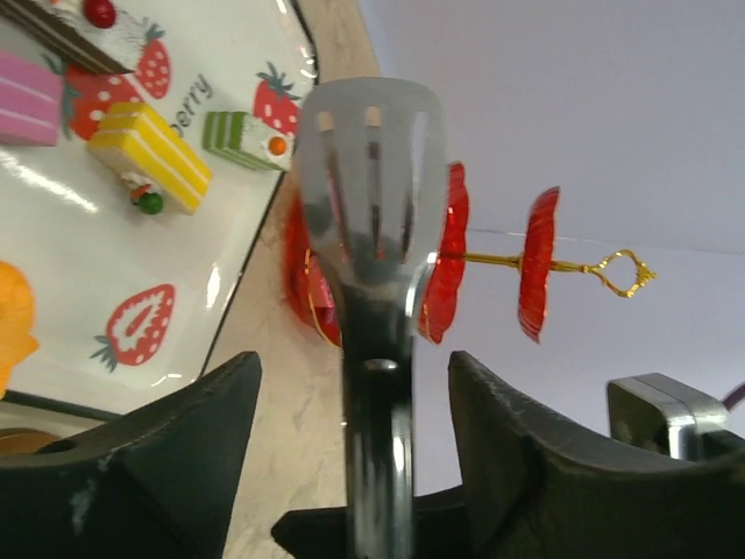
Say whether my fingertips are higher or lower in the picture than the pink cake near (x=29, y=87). lower
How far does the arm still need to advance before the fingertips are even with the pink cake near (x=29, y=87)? 108 mm
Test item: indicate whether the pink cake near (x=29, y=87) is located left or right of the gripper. left
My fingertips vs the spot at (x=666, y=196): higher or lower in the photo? lower
